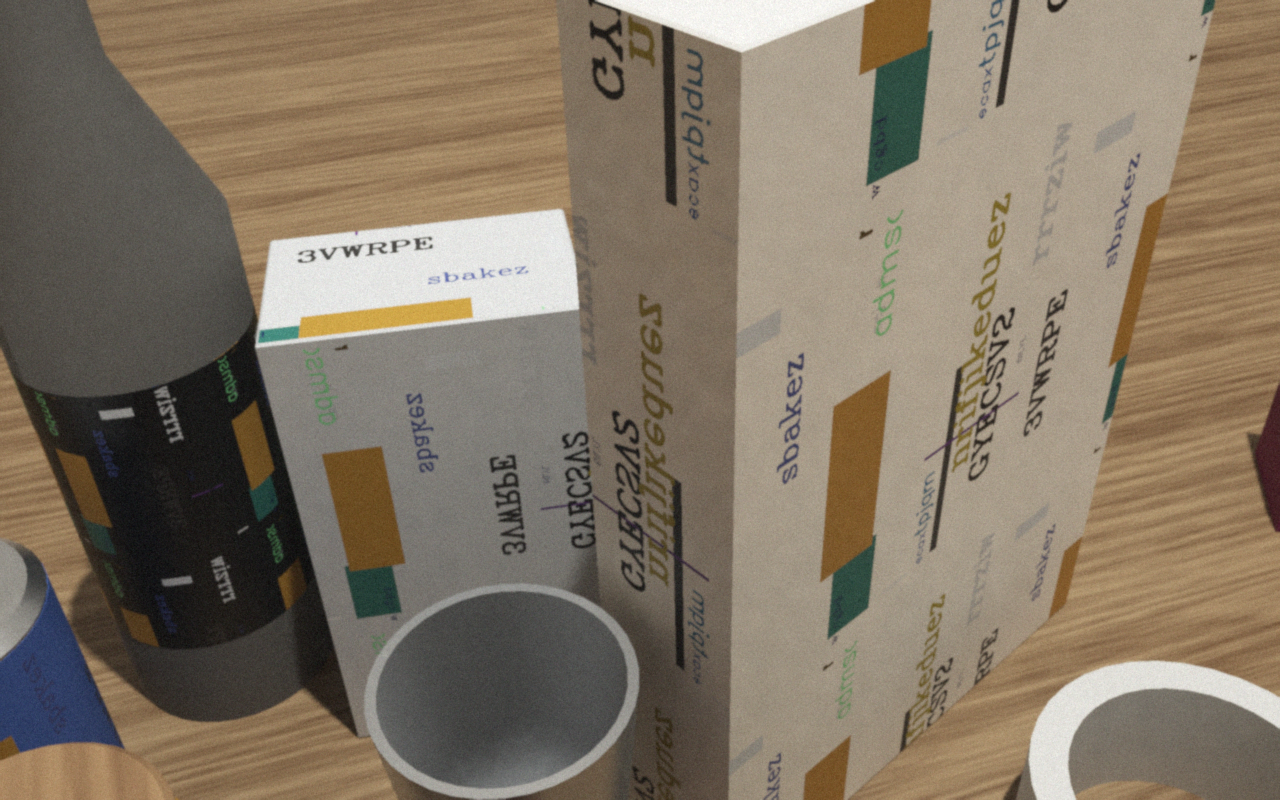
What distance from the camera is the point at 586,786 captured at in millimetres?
307

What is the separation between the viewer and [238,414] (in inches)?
15.54

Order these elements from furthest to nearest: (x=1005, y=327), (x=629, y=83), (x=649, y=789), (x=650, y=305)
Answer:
(x=649, y=789), (x=1005, y=327), (x=650, y=305), (x=629, y=83)

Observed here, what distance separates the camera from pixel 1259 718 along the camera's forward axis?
384 mm

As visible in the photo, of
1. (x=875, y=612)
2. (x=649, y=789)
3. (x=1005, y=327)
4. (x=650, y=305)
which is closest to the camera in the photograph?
(x=650, y=305)

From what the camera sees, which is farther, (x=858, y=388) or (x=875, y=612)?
(x=875, y=612)

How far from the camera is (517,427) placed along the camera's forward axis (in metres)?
0.38

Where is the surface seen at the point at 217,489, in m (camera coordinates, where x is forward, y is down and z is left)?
(0.399, 0.029, 0.137)

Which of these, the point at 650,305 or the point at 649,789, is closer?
the point at 650,305

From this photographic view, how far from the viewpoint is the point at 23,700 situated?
0.34 meters

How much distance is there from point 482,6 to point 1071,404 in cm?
80.7

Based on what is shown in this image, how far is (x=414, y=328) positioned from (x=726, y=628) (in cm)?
12.2

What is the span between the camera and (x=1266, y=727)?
1.258 feet

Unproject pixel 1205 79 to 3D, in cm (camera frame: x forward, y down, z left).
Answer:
(89.8, -23.4, -41.3)

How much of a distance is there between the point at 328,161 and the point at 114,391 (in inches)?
19.66

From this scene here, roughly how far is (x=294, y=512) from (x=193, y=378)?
0.08m

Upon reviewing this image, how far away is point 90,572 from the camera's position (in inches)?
20.51

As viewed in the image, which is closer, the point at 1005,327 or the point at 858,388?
the point at 858,388

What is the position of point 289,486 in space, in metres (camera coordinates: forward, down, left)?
(0.432, 0.030, 0.123)

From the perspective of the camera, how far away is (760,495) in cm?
29.3

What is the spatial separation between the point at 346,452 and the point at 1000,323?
0.637 feet

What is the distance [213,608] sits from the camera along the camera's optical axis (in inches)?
16.64

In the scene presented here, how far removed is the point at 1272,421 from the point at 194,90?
78.0 centimetres
